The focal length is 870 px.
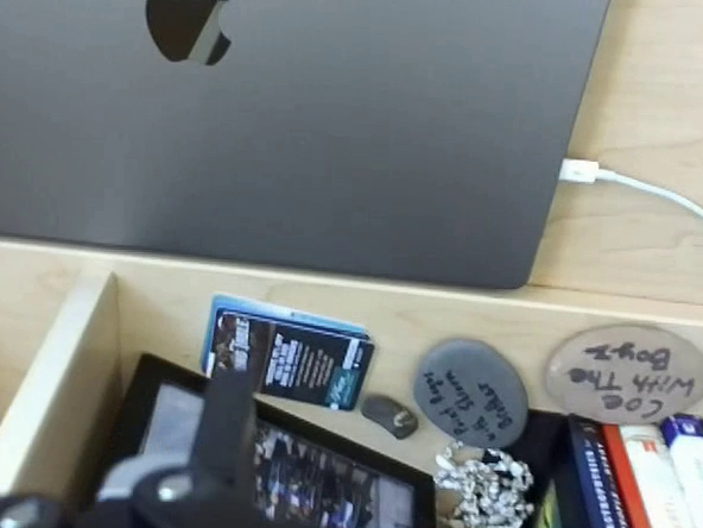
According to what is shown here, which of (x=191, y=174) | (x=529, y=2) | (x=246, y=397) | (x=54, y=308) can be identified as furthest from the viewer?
(x=54, y=308)

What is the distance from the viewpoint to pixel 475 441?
0.510 metres

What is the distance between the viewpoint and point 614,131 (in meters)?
0.427

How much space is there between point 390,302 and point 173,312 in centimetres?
12.0

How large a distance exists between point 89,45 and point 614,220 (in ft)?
0.892

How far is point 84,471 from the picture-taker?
0.434m

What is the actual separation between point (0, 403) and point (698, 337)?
40.6cm

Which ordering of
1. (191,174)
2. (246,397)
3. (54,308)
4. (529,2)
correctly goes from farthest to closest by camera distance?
(54,308)
(191,174)
(529,2)
(246,397)

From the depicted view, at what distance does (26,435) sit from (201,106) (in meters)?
0.169

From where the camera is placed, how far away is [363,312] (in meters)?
0.472

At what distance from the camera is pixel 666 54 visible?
40.5cm

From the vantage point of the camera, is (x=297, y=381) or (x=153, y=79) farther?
(x=297, y=381)

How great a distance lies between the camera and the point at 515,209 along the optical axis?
0.438 meters

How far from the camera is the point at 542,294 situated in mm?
472

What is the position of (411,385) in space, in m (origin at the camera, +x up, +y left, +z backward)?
(-0.070, -0.034, -0.500)

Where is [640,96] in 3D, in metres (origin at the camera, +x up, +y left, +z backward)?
(0.078, -0.135, -0.417)

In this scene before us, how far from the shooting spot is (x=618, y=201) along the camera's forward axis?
0.449 metres

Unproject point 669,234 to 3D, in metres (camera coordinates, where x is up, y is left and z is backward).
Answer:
(0.015, -0.164, -0.460)

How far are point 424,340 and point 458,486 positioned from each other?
11.3cm

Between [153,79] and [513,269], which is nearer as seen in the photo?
[153,79]

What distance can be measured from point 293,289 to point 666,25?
219mm

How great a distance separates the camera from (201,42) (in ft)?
1.293

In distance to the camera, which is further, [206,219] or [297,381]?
[297,381]
